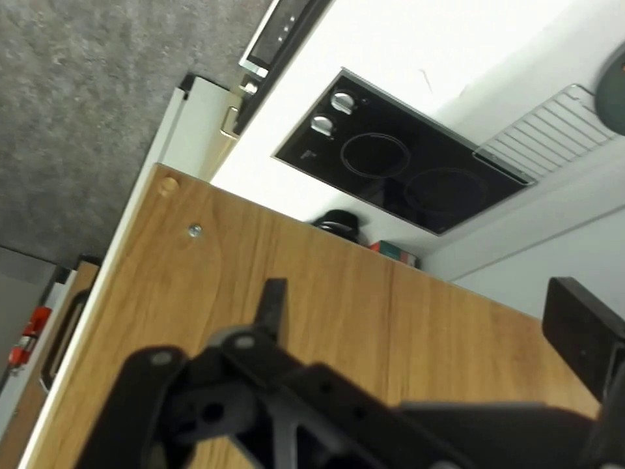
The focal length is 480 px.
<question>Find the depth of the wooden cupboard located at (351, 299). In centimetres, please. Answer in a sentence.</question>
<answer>The range from the camera to the wooden cupboard located at (351, 299) is 33.0 centimetres.</answer>
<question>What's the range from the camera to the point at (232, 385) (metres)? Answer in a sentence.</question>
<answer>The distance between the lens and the point at (232, 385) is 0.111 metres.</answer>
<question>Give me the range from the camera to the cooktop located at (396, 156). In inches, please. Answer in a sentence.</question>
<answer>Measured from the camera, the cooktop located at (396, 156) is 40.8 inches away.</answer>
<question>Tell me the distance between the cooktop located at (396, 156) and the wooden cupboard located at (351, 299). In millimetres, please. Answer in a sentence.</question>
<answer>The real-world distance between the cooktop located at (396, 156) and the wooden cupboard located at (351, 299) is approximately 755 millimetres.</answer>
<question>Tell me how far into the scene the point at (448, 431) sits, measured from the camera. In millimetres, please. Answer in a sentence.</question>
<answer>Measured from the camera, the point at (448, 431) is 88 millimetres away.</answer>
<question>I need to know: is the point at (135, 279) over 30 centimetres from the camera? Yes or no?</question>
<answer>No.</answer>
